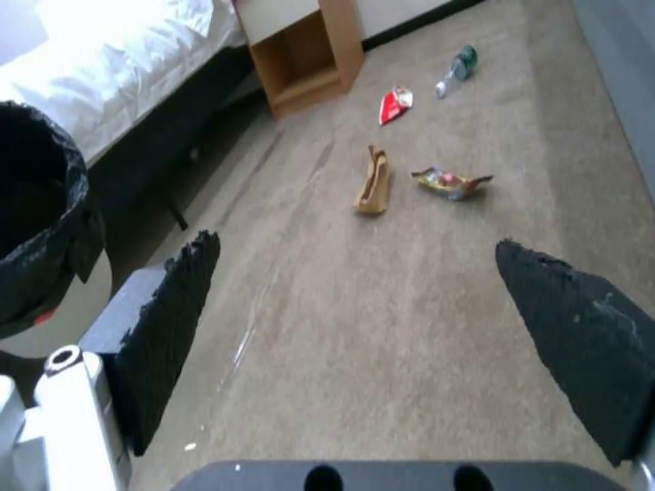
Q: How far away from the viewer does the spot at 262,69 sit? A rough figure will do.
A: Roughly 156 cm.
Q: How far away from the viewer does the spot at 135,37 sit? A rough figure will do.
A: Roughly 109 cm.
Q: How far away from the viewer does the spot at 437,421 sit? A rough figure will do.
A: Roughly 46 cm.
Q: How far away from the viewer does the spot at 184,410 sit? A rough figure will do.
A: Roughly 68 cm.
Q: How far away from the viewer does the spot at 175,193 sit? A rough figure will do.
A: Roughly 159 cm.
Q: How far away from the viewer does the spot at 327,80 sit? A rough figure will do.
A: Roughly 147 cm.
